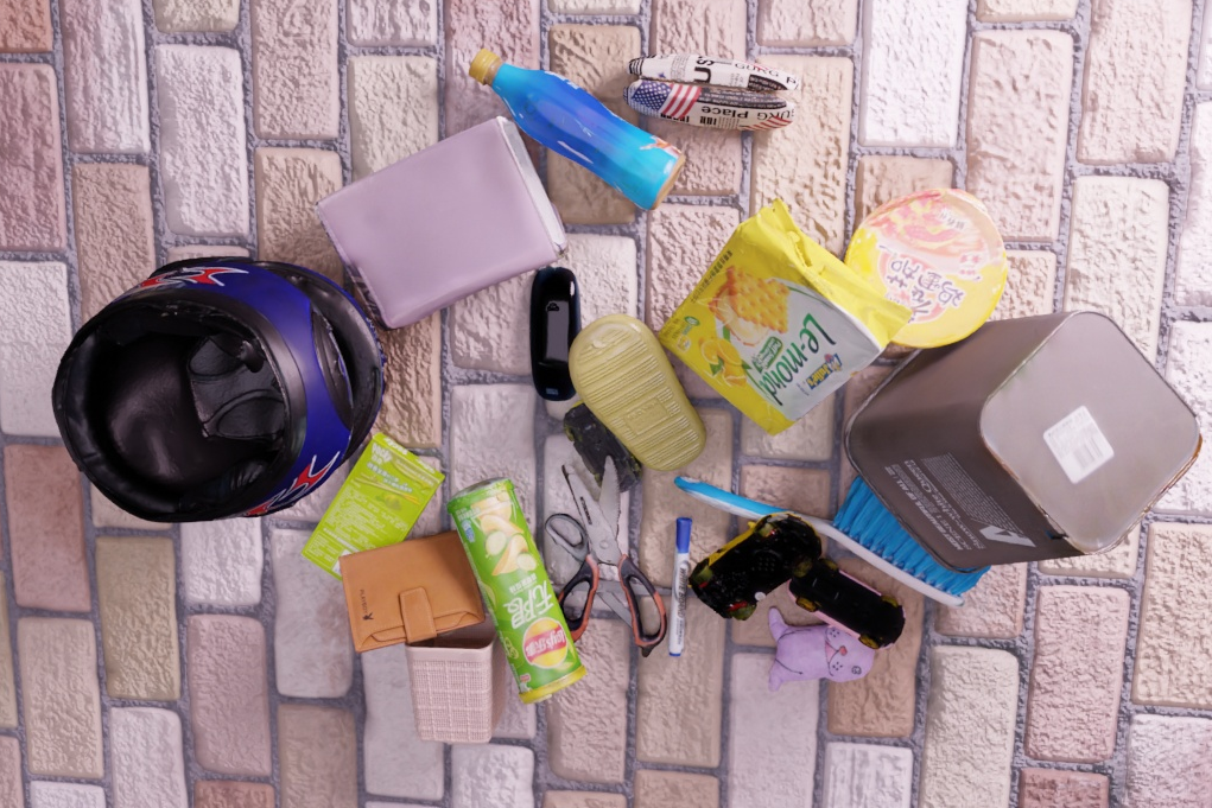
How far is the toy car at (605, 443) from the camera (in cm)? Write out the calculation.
Endpoints: (564, 413), (633, 487)
Real size ≈ 10.1 cm
Size in the image = √((633 − 564)² + (487 − 413)²) = 101 px
Focal length ≈ 1090 px
Depth = focal length × real size / size in the image = 1090 × 10.1 / 101 = 109.0 cm
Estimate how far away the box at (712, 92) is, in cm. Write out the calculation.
Endpoints: (627, 86), (795, 111)
Real size ≈ 15.8 cm
Size in the image = √((795 − 627)² + (111 − 86)²) = 170 px
Depth = focal length × real size / size in the image = 1090 × 15.8 / 170 = 101.3 cm
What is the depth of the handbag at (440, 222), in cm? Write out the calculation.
Endpoints: (347, 271), (540, 179)
Real size ≈ 20.5 cm
Size in the image = √((540 − 347)² + (271 − 179)²) = 214 px
Depth = focal length × real size / size in the image = 1090 × 20.5 / 214 = 104.4 cm
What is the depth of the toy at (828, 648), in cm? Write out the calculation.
Endpoints: (775, 651), (875, 651)
Real size ≈ 10.1 cm
Size in the image = 875 − 775 = 100 px
Depth = focal length × real size / size in the image = 1090 × 10.1 / 100 = 110.1 cm
